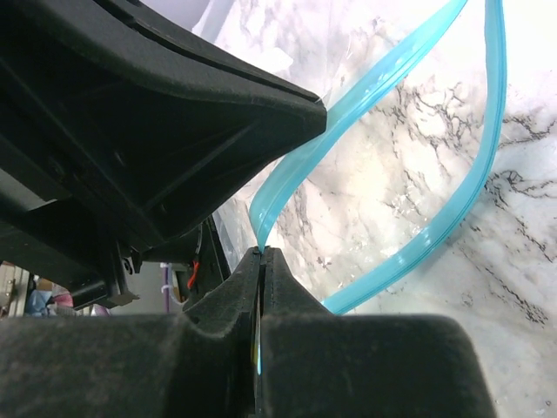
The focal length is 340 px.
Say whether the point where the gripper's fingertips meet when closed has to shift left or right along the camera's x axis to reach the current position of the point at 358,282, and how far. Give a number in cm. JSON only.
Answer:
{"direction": "right", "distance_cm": 5.6}

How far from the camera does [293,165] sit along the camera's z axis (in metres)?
0.143

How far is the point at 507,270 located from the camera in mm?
157

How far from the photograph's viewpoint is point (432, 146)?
0.195 metres

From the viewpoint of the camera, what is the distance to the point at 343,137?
251 mm

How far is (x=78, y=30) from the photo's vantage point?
62 mm

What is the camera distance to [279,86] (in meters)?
0.120

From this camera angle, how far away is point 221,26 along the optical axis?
45.9 centimetres

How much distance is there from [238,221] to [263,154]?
0.226 meters

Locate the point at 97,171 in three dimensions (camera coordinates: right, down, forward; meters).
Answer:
(-0.045, -0.010, 0.084)

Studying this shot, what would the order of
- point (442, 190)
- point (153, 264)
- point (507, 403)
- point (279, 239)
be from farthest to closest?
point (153, 264)
point (279, 239)
point (442, 190)
point (507, 403)

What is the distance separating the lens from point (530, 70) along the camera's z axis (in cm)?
16.0

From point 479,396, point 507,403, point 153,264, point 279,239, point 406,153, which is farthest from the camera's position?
point 153,264

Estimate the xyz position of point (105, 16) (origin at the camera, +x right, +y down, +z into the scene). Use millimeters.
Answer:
(-38, -43, 74)

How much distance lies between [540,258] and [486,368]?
0.057 metres

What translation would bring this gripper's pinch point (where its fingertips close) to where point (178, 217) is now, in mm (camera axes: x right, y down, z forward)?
(-31, -17, -26)

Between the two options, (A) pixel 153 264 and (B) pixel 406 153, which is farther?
(A) pixel 153 264

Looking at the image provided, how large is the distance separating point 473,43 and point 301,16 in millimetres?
178

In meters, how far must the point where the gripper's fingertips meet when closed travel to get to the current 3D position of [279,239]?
0.146

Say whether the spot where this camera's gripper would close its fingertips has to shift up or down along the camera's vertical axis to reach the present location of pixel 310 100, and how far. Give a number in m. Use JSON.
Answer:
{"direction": "up", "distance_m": 0.062}

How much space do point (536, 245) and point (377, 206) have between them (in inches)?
3.49

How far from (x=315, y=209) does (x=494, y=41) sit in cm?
15.0

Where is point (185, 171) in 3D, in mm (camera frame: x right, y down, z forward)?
(-30, -13, 108)

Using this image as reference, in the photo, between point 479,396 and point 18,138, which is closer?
point 479,396

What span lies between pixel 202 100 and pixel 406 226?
0.150 metres

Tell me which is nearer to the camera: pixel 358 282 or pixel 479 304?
pixel 479 304

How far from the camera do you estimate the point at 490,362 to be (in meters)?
0.157
